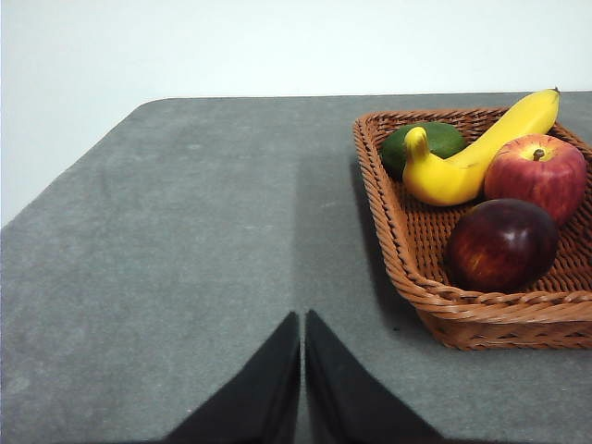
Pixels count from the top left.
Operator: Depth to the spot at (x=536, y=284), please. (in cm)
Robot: The camera is separated from the spot at (x=536, y=284) by 29 centimetres.
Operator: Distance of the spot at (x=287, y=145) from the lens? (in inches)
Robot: In this image, the depth of the spot at (x=287, y=145) is roughly 21 inches.
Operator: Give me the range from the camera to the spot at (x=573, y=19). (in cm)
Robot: Relative to the camera, the spot at (x=573, y=19) sits at a depth of 64 centimetres.
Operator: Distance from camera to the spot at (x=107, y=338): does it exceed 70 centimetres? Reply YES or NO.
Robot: NO
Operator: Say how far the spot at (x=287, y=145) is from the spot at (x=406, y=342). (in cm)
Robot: The spot at (x=287, y=145) and the spot at (x=406, y=342) sit about 33 centimetres from each other.
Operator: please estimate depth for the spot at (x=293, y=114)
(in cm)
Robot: The camera is separated from the spot at (x=293, y=114) by 64 centimetres.
